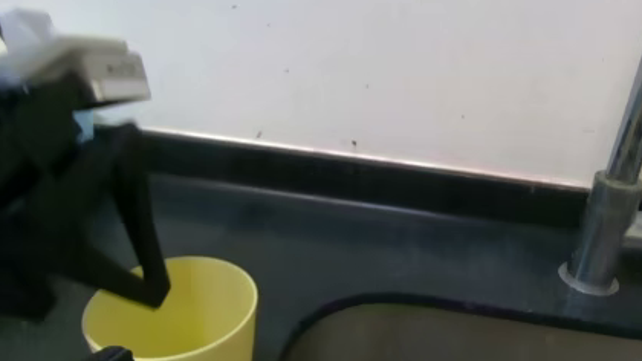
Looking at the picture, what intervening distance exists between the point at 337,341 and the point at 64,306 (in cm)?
19.3

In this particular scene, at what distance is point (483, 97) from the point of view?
0.453 metres

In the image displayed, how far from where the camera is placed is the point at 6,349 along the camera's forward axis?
33.3cm

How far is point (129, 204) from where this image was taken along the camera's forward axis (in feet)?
0.727

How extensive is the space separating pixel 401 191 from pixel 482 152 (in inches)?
3.48

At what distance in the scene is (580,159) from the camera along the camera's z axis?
450 millimetres

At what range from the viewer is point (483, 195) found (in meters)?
0.475

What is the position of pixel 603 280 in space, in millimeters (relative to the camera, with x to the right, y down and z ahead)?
(226, 80, 373)

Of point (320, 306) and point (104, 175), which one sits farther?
point (320, 306)

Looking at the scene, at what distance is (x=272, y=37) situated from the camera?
48.5 cm

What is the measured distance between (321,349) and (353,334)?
0.087 feet

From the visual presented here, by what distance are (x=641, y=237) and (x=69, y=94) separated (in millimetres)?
383

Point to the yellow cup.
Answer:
(181, 351)

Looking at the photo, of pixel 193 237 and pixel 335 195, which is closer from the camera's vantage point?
pixel 193 237

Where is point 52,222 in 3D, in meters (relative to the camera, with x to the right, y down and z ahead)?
(-0.088, 0.014, 0.177)

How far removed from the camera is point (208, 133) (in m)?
0.544

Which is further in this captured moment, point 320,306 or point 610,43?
point 610,43

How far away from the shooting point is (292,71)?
0.493m
